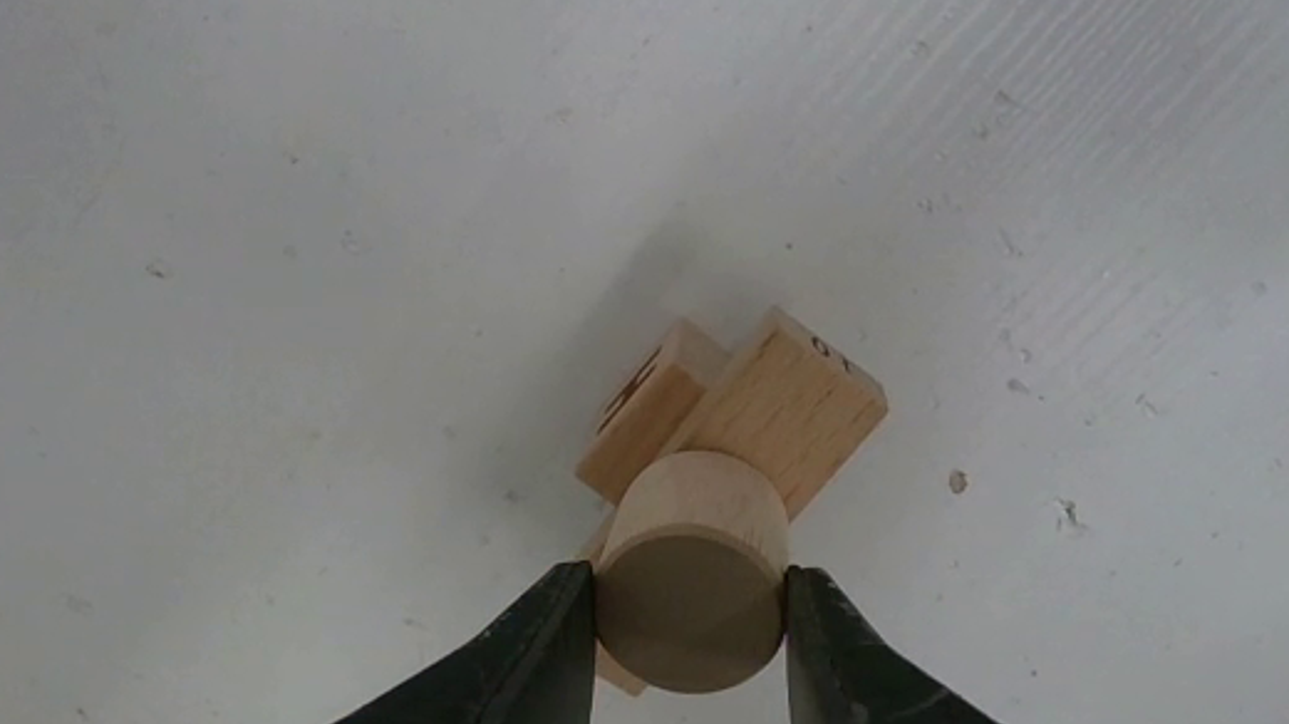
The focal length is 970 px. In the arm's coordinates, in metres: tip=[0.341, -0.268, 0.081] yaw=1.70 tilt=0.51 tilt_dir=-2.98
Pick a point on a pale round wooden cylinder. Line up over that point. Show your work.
Pale round wooden cylinder: at (690, 569)
Going straight down, the gripper lands at: (687, 585)
Offset right in the image ≈ 0.001 m
Offset up in the image ≈ 0.006 m
Image right, in the arm's axes = (cos(yaw), sin(yaw)) = (cos(1.70), sin(1.70)) = (-0.129, 0.992)
Image up, in the arm's axes = (-sin(yaw), cos(yaw)) = (-0.992, -0.129)
Move = offset right * image right + offset up * image up = 0.001 * (-0.129, 0.992) + 0.006 * (-0.992, -0.129) = (-0.006, 0.000) m
New position = tip + move = (0.341, -0.268) + (-0.006, 0.000) = (0.335, -0.268) m
Distance to move = sqrt((-0.006)^2 + 0.000^2) = 0.006 m
Already lined up (within 0.02 m)? 0.006 < 0.02, so yes
